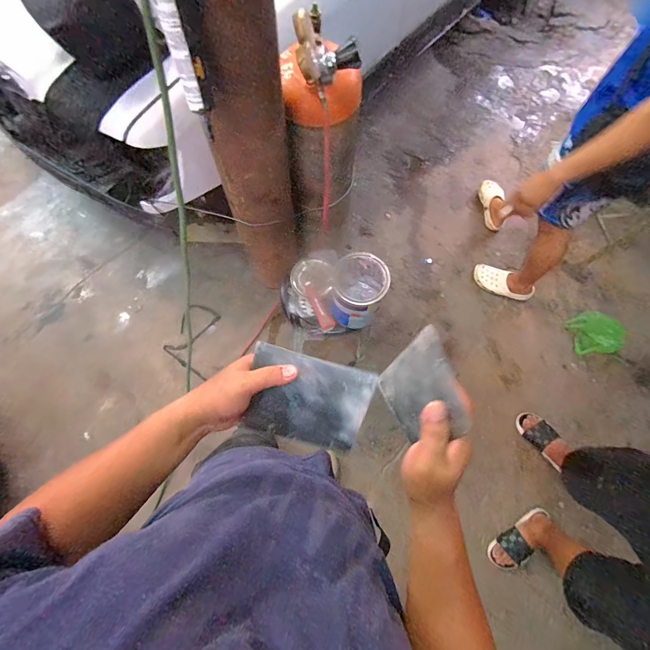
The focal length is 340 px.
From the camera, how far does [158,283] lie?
1.667m

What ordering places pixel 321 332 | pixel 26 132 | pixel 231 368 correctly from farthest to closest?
1. pixel 26 132
2. pixel 321 332
3. pixel 231 368

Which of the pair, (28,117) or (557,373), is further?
(557,373)

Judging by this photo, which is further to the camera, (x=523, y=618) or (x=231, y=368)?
(x=523, y=618)

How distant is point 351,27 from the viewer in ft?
4.143

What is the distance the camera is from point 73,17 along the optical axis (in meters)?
0.921

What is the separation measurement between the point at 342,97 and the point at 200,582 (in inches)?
42.60

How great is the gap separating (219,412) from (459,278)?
1.563 m

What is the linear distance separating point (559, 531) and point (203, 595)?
5.111ft

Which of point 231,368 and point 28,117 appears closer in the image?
point 231,368

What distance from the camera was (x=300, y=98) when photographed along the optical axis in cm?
89.6

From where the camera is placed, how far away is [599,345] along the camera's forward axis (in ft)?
5.337

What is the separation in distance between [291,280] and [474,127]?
1.735 meters

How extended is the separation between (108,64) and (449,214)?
1503 mm

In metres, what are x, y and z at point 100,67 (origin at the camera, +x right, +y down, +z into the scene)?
(-0.677, -0.777, 1.036)

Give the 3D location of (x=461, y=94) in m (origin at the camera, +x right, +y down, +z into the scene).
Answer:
(0.893, -1.510, 2.249)

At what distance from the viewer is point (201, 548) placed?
0.930 ft

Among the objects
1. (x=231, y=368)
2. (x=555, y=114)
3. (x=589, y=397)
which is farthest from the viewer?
(x=555, y=114)

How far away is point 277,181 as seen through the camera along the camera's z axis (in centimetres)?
109.6

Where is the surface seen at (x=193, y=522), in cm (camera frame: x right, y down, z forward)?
(-12.0, 18.1, 31.4)

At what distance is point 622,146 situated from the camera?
0.845 meters

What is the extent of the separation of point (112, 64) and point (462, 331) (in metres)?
1.701

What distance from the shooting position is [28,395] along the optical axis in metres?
1.576
